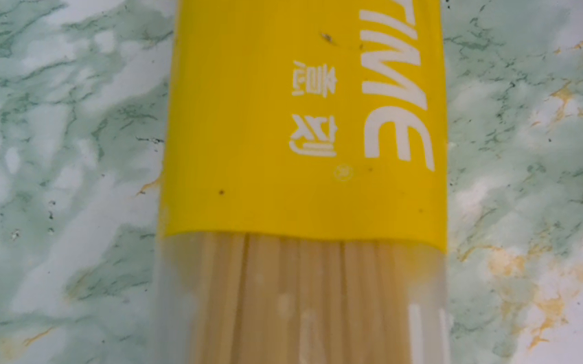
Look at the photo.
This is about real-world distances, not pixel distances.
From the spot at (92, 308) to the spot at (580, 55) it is 212mm.
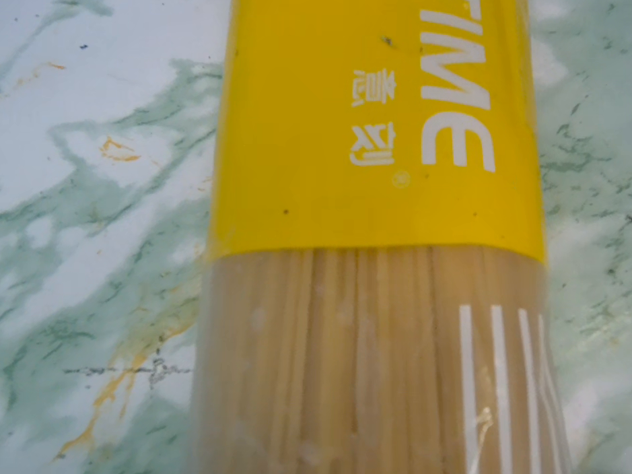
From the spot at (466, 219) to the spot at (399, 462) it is 41mm.
